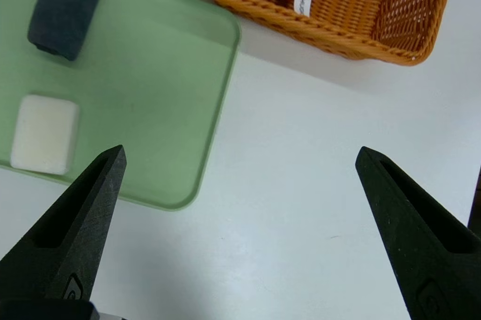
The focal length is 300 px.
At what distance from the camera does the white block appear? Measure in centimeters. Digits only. 34.4
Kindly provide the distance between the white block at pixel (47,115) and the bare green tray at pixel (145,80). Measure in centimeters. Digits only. 12.3
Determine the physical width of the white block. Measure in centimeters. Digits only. 6.4
